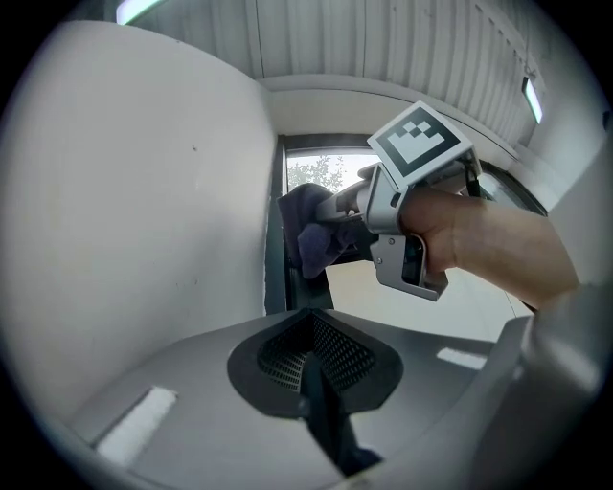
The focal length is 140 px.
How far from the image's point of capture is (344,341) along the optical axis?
0.231 ft

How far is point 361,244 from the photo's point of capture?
7.09 inches

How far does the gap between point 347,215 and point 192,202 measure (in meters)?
0.14

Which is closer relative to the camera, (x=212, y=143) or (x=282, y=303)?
(x=212, y=143)

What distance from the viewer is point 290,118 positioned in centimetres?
73.5

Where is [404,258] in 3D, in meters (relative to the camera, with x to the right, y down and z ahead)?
(0.081, 0.015, 0.109)

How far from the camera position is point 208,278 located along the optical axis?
0.292 feet

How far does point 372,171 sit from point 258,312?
201mm

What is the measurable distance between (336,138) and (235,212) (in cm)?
101.3

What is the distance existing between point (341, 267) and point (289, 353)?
10.36 inches

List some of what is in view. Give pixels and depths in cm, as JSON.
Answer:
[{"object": "cloth", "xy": [312, 234], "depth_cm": 18.2}]

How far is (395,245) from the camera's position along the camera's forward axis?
0.11m

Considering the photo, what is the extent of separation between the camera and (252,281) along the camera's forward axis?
171mm

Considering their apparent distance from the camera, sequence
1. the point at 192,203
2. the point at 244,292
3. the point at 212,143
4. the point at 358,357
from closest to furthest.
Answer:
the point at 358,357 < the point at 192,203 < the point at 212,143 < the point at 244,292

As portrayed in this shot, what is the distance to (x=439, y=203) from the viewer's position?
88mm

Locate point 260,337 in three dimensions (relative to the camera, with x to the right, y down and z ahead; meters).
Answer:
(-0.026, 0.052, 0.067)

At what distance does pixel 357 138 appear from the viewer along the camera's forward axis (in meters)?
0.86

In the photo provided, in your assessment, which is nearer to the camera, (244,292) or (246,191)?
(244,292)
